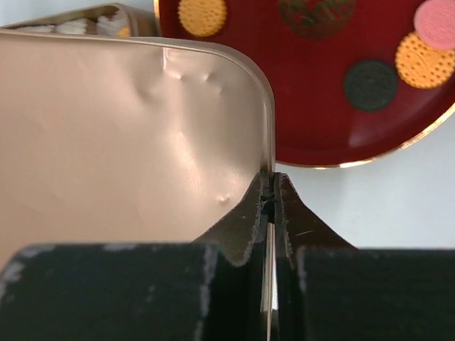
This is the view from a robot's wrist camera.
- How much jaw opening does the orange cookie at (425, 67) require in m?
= 0.033
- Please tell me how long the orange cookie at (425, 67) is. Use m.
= 0.047
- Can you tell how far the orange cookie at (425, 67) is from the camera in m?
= 0.297
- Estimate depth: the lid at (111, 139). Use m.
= 0.152
